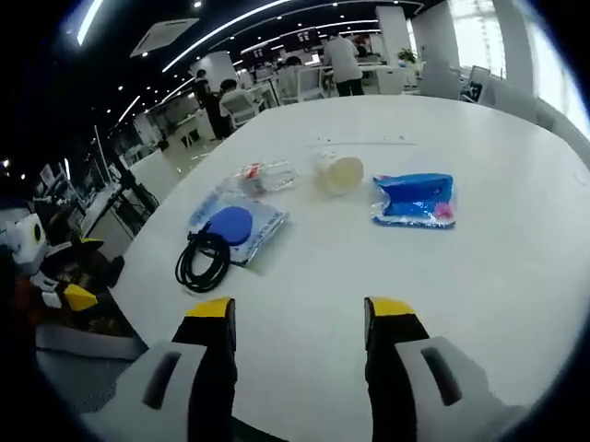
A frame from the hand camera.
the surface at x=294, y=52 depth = 227cm
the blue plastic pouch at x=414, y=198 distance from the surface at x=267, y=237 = 23cm
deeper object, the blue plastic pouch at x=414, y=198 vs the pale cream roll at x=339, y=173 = the pale cream roll
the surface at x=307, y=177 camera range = 39cm
